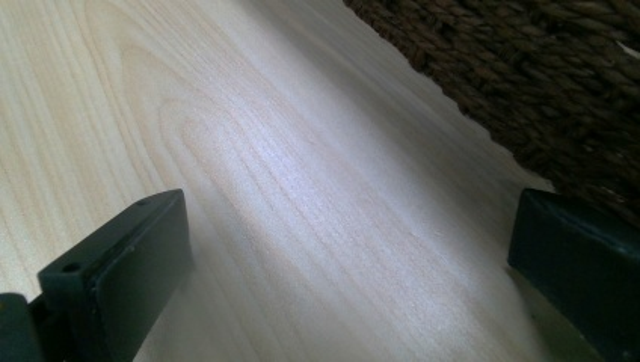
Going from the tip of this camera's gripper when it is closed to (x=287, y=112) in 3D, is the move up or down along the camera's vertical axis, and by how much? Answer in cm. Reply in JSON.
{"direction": "up", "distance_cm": 3.1}

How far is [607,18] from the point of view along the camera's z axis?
7.1cm

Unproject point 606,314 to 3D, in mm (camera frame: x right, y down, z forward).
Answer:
(53, 25, 60)

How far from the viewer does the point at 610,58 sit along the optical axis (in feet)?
0.242

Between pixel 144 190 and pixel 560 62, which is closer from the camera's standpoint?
pixel 560 62

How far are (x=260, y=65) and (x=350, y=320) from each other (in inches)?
3.90

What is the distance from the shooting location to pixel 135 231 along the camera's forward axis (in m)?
0.066

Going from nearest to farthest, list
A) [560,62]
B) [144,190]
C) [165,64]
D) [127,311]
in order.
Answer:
[127,311]
[560,62]
[144,190]
[165,64]

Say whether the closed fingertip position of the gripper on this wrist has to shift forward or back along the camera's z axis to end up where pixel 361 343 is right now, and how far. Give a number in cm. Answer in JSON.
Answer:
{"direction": "back", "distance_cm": 2.7}

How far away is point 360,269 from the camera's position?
9.4 cm

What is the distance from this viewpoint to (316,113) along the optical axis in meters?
0.119

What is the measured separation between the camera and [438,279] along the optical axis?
93 mm

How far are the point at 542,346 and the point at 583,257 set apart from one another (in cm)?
3.5

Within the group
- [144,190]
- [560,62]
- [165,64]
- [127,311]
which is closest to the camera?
[127,311]

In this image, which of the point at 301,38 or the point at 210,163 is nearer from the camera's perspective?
the point at 210,163

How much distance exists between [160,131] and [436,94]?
0.333 feet

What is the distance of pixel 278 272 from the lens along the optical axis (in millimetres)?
94

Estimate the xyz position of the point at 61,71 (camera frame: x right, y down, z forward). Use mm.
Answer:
(-103, -43, 129)

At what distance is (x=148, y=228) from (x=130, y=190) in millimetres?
46

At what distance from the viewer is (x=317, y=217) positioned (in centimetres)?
10.1

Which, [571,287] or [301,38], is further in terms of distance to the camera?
[301,38]

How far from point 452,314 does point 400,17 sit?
10.2 cm

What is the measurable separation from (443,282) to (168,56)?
13.2cm

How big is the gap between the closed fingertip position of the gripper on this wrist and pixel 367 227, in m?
0.016

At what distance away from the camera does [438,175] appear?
107 mm

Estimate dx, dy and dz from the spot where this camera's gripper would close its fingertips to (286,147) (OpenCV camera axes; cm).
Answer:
(-2.0, -1.8, 0.1)

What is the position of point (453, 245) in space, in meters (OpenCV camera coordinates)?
(0.040, 0.019, 0.097)
